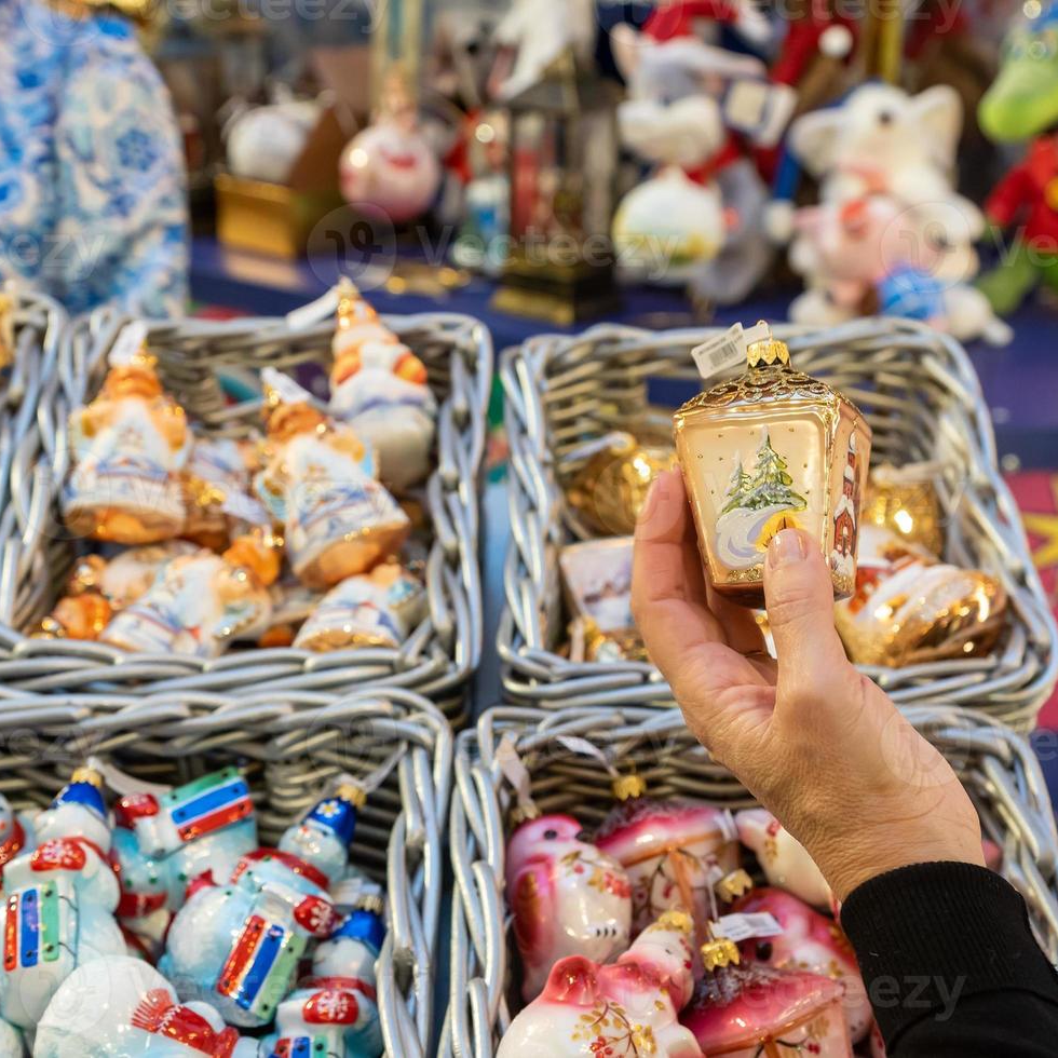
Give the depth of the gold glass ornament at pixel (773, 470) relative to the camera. approx. 35.4 inches
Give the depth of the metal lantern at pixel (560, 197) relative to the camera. approx. 72.7 inches
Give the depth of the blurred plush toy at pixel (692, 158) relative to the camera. approx. 71.2 inches
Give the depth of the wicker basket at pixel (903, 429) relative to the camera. approx. 46.0 inches
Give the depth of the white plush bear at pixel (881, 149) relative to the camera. approx. 67.9 inches
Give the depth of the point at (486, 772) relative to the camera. approx. 38.6 inches
